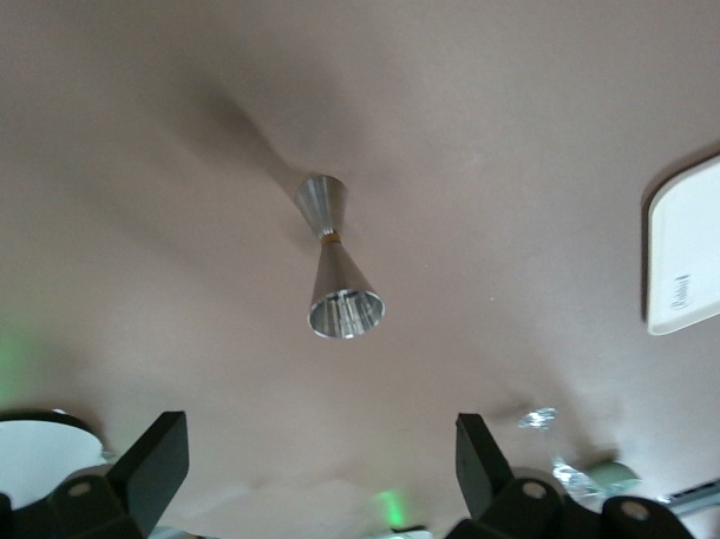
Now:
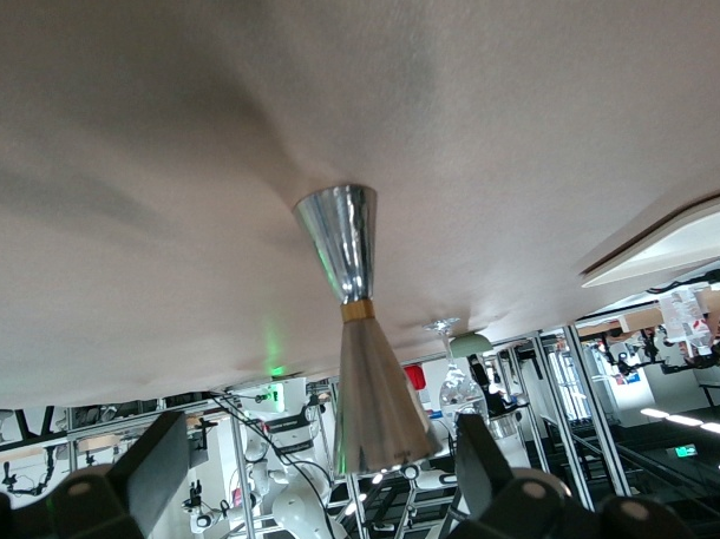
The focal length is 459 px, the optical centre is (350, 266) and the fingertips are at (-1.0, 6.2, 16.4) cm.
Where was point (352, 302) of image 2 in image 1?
[324, 236]
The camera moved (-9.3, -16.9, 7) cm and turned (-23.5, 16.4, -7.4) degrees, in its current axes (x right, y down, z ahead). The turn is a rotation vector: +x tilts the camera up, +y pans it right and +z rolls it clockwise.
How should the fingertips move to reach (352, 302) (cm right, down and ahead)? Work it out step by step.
Same point in image 1: (324, 236)
Lens distortion: small
With the camera's turn undone = (324, 236) rotated by (23.5, -16.4, 7.4) degrees = (191, 6)
Disparity in y = 6 - 302 = -296 px
Pixels from centre = 6 - 266 = -260 px
Depth = (focal length * move down - pixels from centre * move ahead) / disparity = (459 * (-16.9) - (-260) * 7) / (-296) = (-7757.1 - (-1820)) / (-296) = -5937.1 / (-296) = 20.1 cm
Right of the camera = (x - centre x) * depth / focal length = (352 - 350) * 20.1 / 459 = 0.1 cm
Down from the camera = (y - centre y) * depth / focal length = (302 - 266) * 20.1 / 459 = 1.6 cm
Offset = (right, down, depth) - fingertips = (0.1, 1.6, 20.1) - (-1.0, 6.2, 16.4) = (1.1, -4.6, 3.7) cm
Between the fingers? no
